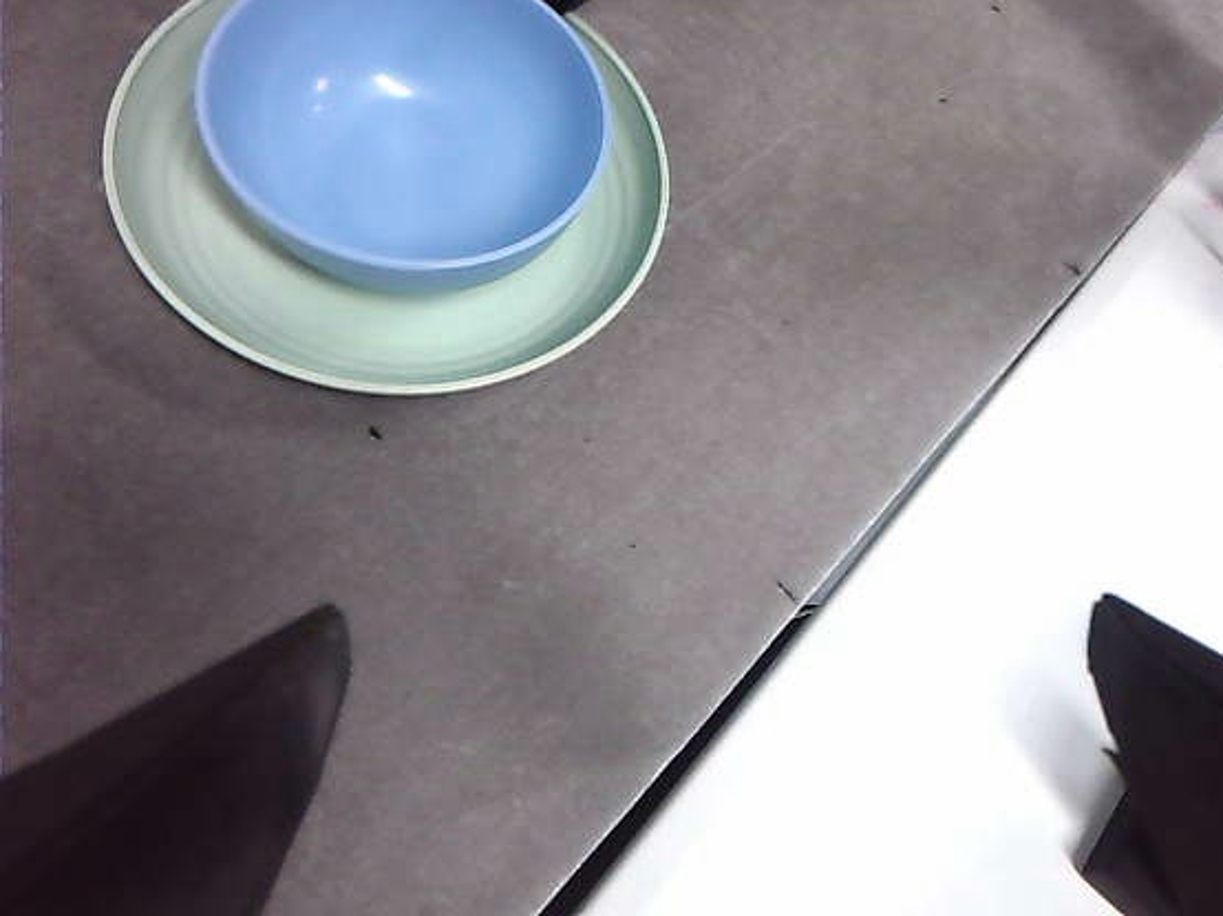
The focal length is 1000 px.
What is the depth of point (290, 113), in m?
0.38
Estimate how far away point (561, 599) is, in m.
0.35
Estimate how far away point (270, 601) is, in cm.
32.4
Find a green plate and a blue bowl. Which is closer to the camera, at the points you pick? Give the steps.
Green plate: at (305, 325), depth ≈ 35.8 cm
Blue bowl: at (405, 115), depth ≈ 40.4 cm
Depths: 35.8 < 40.4
Closer: green plate
